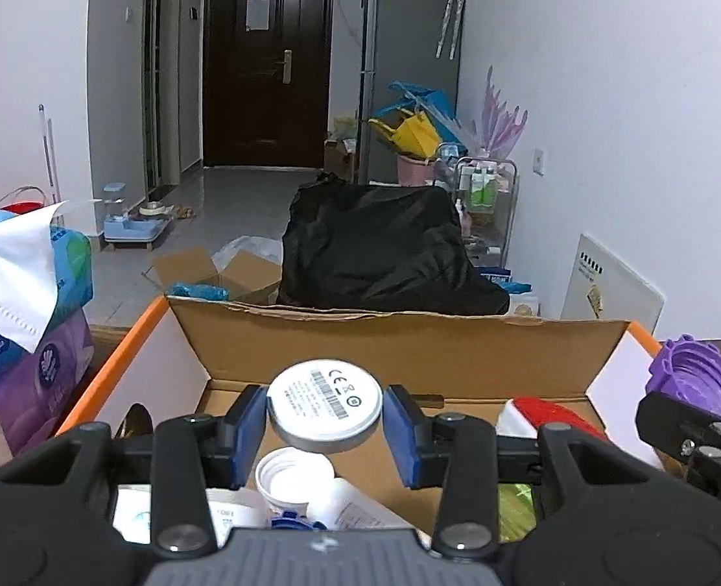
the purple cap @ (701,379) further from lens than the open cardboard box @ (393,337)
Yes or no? No
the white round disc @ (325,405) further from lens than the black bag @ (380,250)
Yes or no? No
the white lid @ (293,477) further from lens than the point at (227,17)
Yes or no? No
